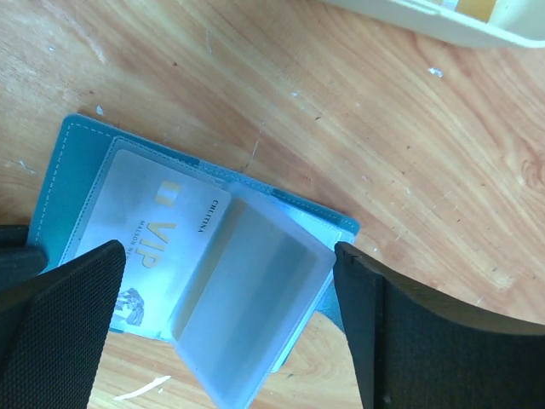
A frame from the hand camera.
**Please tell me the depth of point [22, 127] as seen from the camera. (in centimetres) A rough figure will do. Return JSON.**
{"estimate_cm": 14}

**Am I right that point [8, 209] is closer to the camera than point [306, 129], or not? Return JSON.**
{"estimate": true}

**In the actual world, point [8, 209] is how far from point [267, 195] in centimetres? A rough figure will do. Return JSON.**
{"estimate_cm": 12}

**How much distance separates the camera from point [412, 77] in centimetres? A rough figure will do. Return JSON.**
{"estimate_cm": 20}

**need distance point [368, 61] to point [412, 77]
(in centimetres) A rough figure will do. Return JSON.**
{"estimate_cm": 3}

